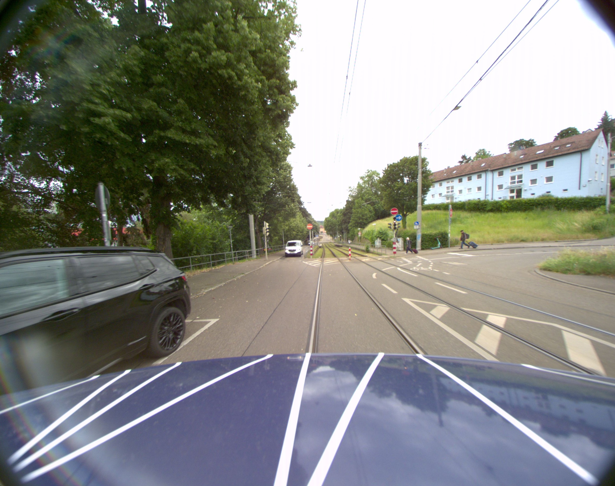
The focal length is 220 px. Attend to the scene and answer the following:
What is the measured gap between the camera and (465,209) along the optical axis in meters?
41.8

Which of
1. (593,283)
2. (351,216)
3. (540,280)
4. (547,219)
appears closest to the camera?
(593,283)

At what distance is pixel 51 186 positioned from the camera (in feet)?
37.5

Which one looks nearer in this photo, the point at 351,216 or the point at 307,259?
the point at 307,259

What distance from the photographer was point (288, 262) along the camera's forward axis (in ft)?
61.1

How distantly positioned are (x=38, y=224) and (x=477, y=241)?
30.7 m

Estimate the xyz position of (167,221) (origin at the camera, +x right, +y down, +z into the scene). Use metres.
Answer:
(-6.05, -1.04, 9.28)

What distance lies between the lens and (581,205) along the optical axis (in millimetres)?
27007

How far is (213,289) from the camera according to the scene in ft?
27.6

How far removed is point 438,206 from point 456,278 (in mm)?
46530

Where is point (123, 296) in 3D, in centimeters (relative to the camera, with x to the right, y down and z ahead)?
(-227, 62, 266)

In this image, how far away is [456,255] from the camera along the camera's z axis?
1680 cm

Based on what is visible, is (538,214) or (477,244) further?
(538,214)

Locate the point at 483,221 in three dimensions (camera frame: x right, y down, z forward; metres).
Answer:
(25.49, -3.49, 31.44)

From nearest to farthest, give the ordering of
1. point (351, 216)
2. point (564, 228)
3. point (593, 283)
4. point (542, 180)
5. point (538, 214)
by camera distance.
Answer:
point (593, 283) < point (564, 228) < point (538, 214) < point (542, 180) < point (351, 216)

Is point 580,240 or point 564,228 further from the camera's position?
point 564,228

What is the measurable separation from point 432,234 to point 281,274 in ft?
56.7

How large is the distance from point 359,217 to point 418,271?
53637 mm

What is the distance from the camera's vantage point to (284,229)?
3339 cm

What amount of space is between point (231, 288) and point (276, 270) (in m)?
5.33

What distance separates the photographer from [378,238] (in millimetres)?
34116

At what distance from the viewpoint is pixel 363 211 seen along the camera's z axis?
2457 inches

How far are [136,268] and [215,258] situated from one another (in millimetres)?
14498
